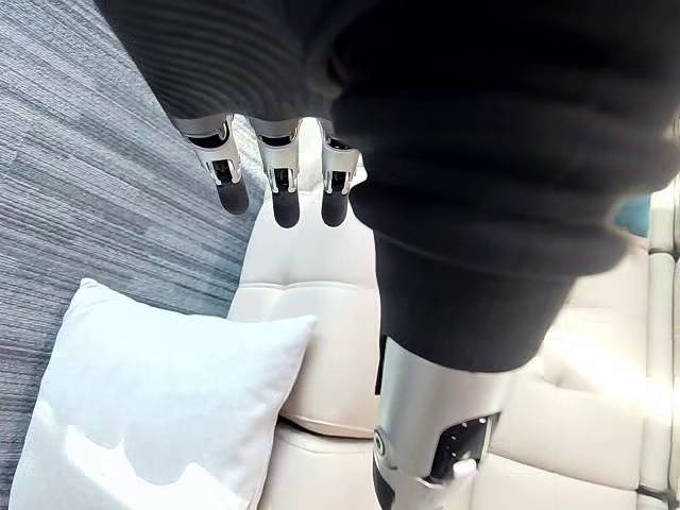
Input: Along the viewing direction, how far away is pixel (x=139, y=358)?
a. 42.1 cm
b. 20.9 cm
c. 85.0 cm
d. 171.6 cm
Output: a.
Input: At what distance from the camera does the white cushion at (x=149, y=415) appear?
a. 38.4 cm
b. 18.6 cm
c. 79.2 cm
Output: a.
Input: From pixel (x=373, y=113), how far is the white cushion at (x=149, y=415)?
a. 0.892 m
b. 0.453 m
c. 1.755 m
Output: b.
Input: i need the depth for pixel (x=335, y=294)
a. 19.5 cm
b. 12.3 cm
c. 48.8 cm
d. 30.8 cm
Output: c.
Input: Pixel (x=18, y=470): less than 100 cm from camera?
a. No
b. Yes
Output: b.
